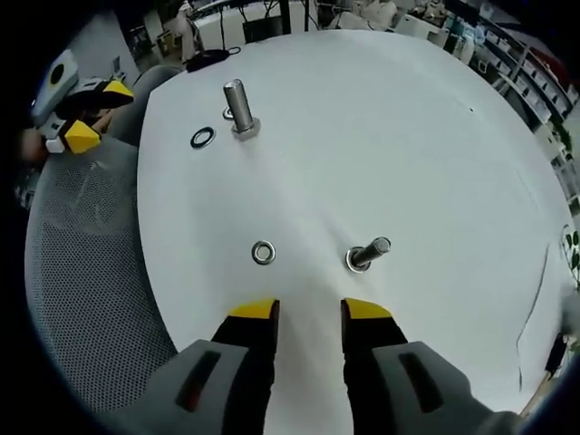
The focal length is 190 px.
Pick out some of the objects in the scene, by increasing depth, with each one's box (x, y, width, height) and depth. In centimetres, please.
- silver metal bolt: [345, 237, 46, 36], 12.4 cm
- silver metal bolt: [224, 79, 30, 54], 14.0 cm
- silver metal washer: [252, 240, 24, 26], 15.1 cm
- black rubber washer: [190, 127, 26, 23], 19.7 cm

